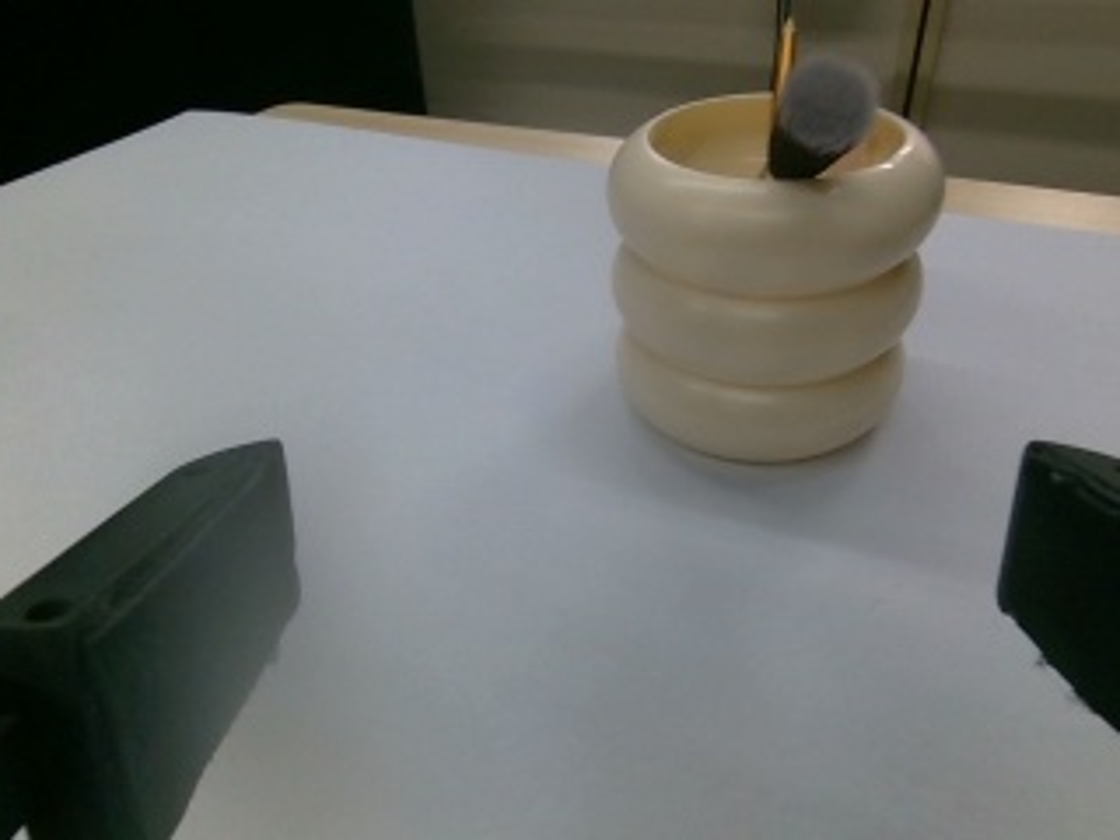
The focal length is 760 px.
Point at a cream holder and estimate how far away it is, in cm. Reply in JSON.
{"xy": [768, 267], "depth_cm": 21.0}
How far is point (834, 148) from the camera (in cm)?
18.5
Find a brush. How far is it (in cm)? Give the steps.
Pixel: (831, 96)
Endpoints: (775, 111), (867, 129)
Span in the image = sqrt((867 - 775)^2 + (129 - 111)^2) = 94 px
Actual span: about 2.3 cm
Depth = focal length * actual span / span in the image = 760 * 2.3 / 94 = 18.6 cm
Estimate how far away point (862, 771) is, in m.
0.178
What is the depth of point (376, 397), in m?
0.308
